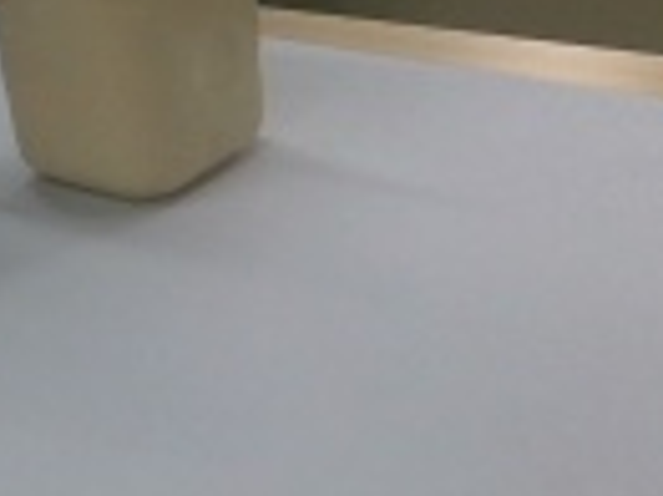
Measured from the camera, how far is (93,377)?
32.0 centimetres

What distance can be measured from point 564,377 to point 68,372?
0.459ft

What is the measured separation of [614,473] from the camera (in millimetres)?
277

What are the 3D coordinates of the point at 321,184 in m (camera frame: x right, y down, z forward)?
(-0.006, -0.023, 0.426)

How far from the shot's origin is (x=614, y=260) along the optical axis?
0.365 m

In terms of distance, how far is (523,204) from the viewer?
403 millimetres

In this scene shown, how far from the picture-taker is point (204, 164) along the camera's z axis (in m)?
0.425

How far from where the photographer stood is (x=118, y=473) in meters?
0.280

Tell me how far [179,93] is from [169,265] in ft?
0.220

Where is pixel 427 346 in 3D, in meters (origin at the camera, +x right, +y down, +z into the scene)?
(0.026, 0.029, 0.328)

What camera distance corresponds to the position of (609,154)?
434 mm

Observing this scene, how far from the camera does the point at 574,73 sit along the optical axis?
56.1 cm

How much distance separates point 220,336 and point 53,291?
6.8cm

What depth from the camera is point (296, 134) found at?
469 mm

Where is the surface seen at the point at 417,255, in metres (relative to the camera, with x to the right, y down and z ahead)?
(0.026, 0.003, 0.374)

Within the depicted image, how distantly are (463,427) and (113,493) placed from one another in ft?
0.301
